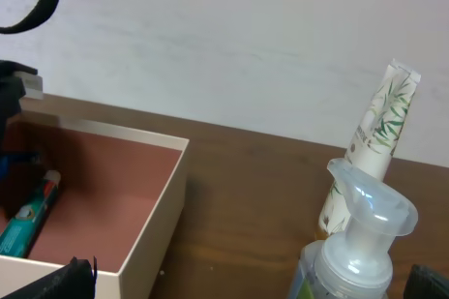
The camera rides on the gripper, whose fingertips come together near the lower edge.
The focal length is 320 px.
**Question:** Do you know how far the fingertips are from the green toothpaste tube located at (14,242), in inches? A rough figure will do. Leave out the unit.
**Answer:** 11

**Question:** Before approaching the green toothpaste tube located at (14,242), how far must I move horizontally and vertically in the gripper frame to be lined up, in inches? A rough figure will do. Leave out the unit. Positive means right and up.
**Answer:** -8, -4

